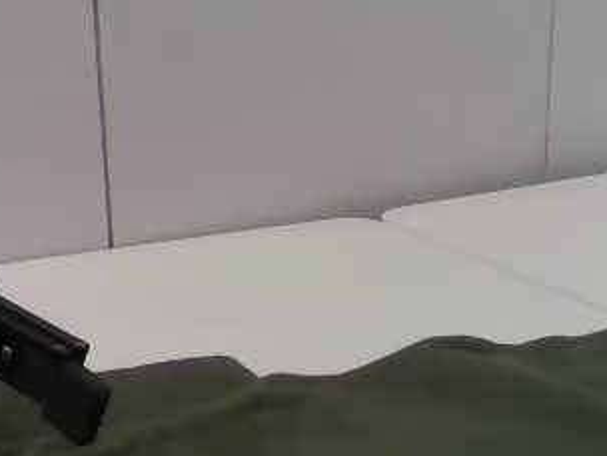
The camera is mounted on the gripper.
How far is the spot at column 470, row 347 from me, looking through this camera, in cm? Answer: 62.7 cm
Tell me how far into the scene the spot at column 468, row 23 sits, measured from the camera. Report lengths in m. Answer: 0.957 m
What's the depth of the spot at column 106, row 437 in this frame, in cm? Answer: 51.5 cm
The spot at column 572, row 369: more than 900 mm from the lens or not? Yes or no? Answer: No
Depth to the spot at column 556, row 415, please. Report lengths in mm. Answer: 545 mm
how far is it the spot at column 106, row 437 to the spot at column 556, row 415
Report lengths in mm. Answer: 198 mm
